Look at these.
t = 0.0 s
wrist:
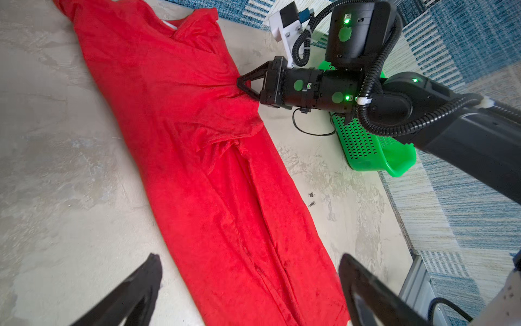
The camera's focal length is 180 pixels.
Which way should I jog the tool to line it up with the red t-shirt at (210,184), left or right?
left

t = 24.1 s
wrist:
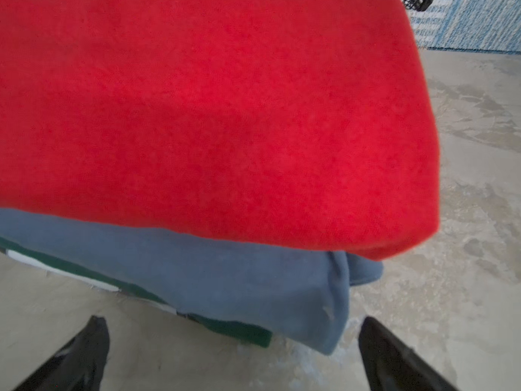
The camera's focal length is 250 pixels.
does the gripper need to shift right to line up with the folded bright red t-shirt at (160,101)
no

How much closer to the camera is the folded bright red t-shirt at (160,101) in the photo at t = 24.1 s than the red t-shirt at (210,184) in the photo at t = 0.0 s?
17.6 cm

